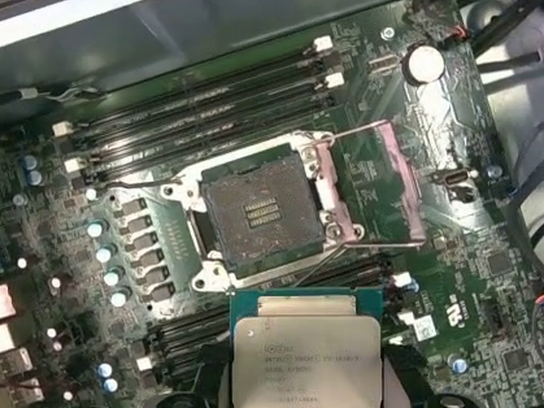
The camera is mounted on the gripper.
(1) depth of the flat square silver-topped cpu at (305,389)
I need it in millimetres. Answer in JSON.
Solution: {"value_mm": 147}
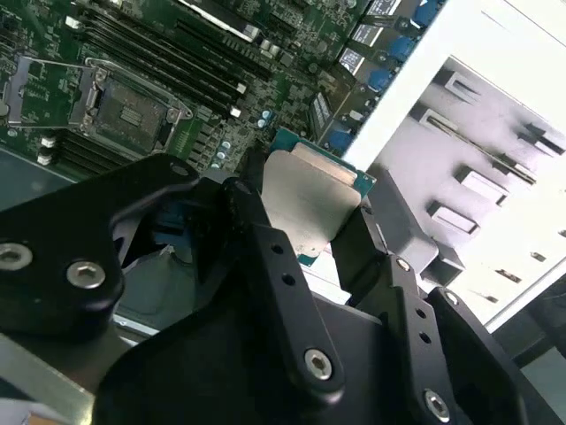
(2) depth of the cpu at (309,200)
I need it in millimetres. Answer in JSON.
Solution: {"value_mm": 142}
